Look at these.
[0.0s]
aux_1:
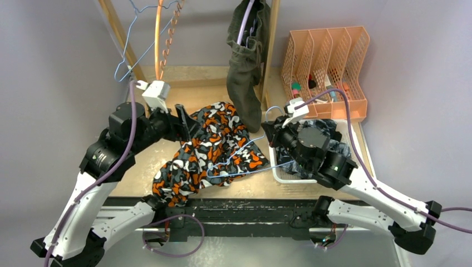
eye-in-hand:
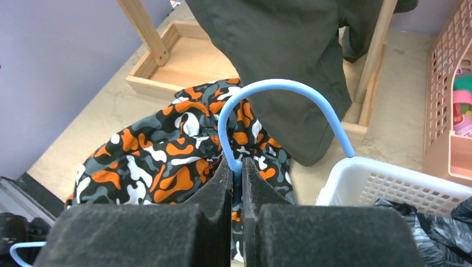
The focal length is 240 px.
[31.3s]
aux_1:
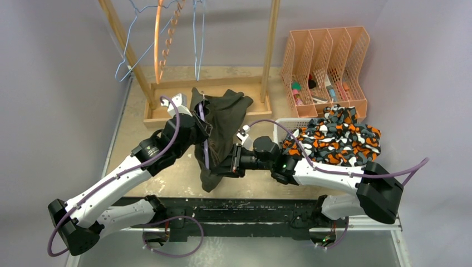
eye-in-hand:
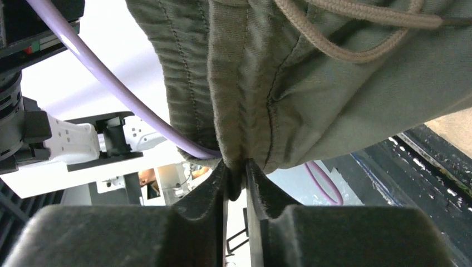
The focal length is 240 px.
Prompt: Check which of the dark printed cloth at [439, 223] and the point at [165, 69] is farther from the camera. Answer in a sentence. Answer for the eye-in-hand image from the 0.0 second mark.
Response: The point at [165, 69] is farther.

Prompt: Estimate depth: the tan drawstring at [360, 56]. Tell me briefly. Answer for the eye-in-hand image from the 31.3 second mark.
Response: Roughly 4.3 inches from the viewpoint.

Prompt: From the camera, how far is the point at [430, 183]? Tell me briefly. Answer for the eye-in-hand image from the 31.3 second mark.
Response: Maybe 9.1 inches.

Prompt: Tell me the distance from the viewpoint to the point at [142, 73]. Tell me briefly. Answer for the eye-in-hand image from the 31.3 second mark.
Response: Estimated at 23.8 inches.

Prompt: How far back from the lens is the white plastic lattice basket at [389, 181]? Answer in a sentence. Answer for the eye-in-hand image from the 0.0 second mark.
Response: That's 12.8 inches.

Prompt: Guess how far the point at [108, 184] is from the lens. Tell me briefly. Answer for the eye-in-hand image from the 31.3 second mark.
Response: 44.4 inches, roughly.

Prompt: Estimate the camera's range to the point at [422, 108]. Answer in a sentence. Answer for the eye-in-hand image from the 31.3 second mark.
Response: It's 5.2 inches away.

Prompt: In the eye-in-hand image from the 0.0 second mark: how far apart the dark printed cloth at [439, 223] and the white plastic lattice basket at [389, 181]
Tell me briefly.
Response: Best guess: 2.9 inches.

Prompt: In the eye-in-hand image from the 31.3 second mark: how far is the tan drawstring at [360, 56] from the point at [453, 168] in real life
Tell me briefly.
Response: Approximately 7.0 inches.

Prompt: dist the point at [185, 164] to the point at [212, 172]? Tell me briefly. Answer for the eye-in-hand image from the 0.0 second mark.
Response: Estimated: 3.2 inches.

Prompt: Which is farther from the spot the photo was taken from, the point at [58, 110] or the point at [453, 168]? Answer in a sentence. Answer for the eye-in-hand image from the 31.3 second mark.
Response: I'd go with the point at [58, 110].

